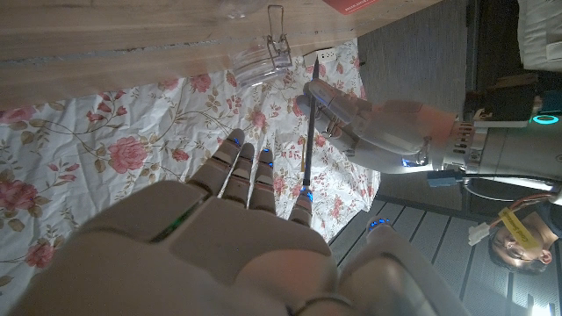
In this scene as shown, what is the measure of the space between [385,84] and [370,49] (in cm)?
30.7

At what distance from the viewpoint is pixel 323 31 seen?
52.4 cm

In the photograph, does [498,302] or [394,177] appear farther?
[394,177]

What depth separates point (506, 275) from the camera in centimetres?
128.3

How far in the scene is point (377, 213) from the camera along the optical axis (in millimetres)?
2238

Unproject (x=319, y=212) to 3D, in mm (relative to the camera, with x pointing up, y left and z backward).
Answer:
(-216, -170, -958)

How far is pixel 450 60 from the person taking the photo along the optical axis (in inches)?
53.26

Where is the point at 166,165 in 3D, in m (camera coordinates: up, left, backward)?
(-0.001, 0.333, -0.555)

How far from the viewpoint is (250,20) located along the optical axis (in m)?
0.309

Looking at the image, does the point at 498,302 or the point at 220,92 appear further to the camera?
the point at 498,302

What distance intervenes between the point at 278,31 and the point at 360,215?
236.8 centimetres

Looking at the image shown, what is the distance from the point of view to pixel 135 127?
0.503m

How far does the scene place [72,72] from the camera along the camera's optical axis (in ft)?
0.965

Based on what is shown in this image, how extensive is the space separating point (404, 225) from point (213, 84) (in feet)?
6.913

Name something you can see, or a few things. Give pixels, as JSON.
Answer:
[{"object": "clear cup", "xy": [255, 61]}, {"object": "mechanical pencil", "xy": [310, 133]}]

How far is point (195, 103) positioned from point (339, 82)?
696mm

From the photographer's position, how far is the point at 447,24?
1279 mm
